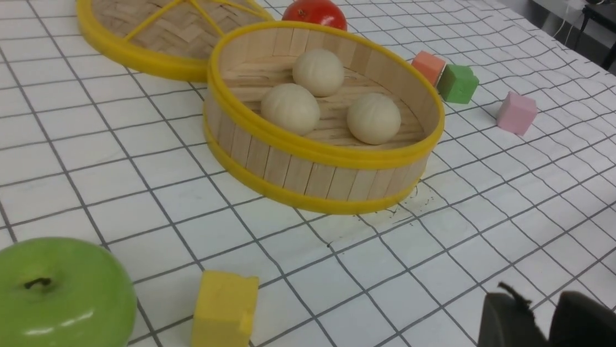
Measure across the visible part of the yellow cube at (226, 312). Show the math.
True size ≈ 3.4 cm
Opposite edges: (195, 308), (253, 317)
Size in the image = sqrt((253 - 195)^2 + (317 - 308)^2) = 59 px
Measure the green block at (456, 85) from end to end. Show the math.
True size ≈ 5.1 cm
Opposite edges: (448, 102), (466, 66)
Size in the image = sqrt((466 - 448)^2 + (102 - 66)^2) = 40 px
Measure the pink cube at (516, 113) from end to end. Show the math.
True size ≈ 4.5 cm
Opposite edges: (509, 131), (524, 96)
Size in the image = sqrt((524 - 509)^2 + (131 - 96)^2) = 38 px
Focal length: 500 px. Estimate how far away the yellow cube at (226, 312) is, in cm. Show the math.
Distance from the camera = focal length * true size / size in the image = 500 * 3.4 / 59 = 28.8 cm
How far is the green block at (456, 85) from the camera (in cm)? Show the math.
Distance from the camera = focal length * true size / size in the image = 500 * 5.1 / 40 = 63.8 cm
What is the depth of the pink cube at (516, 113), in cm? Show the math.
Distance from the camera = focal length * true size / size in the image = 500 * 4.5 / 38 = 59.2 cm
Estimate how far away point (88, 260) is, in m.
0.255
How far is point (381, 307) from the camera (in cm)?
36.6
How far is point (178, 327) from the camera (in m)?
0.313
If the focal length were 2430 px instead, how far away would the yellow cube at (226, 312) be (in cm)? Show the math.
Distance from the camera = focal length * true size / size in the image = 2430 * 3.4 / 59 = 140.0 cm
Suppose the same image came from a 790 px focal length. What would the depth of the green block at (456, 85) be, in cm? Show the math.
Distance from the camera = focal length * true size / size in the image = 790 * 5.1 / 40 = 100.7 cm
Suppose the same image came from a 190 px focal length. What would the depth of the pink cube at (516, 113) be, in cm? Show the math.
Distance from the camera = focal length * true size / size in the image = 190 * 4.5 / 38 = 22.5 cm
